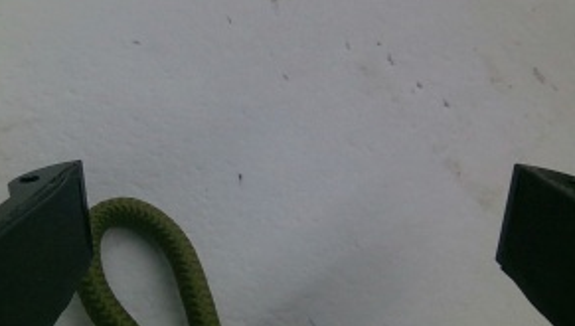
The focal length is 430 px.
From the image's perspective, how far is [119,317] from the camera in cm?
9.9

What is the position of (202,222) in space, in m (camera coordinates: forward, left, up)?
(0.122, 0.025, -0.017)

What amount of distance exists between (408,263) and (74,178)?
0.106 m

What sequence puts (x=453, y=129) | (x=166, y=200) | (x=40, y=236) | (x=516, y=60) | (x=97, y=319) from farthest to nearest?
(x=516, y=60) > (x=453, y=129) > (x=166, y=200) > (x=97, y=319) > (x=40, y=236)

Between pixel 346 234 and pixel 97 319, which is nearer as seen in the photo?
pixel 97 319

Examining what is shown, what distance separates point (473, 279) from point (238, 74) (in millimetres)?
107

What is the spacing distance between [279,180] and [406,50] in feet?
0.325

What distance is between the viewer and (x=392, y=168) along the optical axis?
16.0cm

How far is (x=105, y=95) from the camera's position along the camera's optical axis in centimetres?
12.9

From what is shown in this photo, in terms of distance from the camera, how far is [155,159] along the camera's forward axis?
0.126 m

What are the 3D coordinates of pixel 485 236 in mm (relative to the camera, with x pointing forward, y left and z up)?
(162, -71, -26)

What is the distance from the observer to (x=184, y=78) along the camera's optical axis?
143 mm

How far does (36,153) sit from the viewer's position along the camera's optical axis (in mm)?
112

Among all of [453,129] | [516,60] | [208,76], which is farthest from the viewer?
[516,60]

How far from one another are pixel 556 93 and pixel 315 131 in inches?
5.78

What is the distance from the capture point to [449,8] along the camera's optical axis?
0.229 m

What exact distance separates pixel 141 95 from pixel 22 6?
4.9cm

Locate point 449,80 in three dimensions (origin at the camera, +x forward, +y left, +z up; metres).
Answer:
(0.199, -0.072, 0.037)

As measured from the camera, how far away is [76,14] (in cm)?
13.8

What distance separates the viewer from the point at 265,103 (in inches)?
5.97

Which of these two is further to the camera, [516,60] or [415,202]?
[516,60]

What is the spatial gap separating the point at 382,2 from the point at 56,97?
0.155 metres

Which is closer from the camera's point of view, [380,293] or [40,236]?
[40,236]
